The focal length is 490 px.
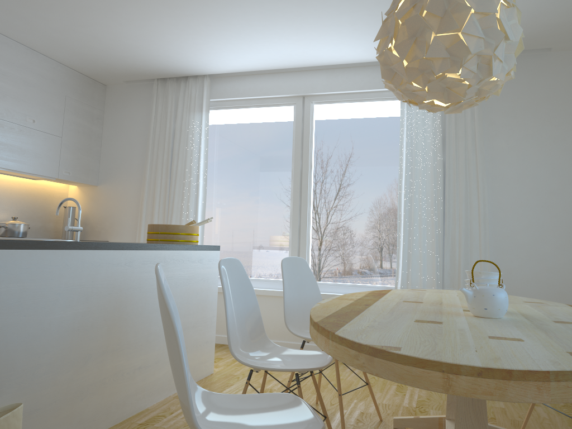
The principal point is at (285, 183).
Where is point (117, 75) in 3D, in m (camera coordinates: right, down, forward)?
(-1.79, -1.15, 5.25)

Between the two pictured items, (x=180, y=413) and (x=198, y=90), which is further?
(x=198, y=90)

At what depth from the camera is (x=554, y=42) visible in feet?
13.4

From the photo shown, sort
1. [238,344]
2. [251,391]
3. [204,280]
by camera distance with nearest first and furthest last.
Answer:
[238,344] → [251,391] → [204,280]

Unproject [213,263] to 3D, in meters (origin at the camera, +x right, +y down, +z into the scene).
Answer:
(-0.55, 0.61, 3.71)

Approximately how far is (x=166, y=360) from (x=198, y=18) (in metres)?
2.52

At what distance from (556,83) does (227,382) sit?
3.61 meters

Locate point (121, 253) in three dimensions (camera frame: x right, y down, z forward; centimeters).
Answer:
(-88, 38, 266)

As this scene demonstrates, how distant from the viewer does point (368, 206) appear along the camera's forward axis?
4645mm

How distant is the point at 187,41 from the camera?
14.2 ft

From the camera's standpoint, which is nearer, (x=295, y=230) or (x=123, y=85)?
(x=295, y=230)

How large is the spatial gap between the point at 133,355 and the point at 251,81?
10.2 feet

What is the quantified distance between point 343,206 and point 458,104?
2659 mm

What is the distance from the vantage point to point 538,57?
4282mm

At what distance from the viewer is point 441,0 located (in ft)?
6.50

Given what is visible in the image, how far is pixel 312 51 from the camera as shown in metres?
4.44

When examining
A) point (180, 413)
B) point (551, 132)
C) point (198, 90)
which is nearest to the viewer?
point (180, 413)

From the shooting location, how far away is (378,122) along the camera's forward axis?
4723 millimetres

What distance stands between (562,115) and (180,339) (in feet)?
13.2

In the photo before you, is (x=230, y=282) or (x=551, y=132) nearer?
(x=230, y=282)

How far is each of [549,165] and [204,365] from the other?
321 cm

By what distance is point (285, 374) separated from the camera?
147 inches

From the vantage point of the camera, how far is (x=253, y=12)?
3731 mm
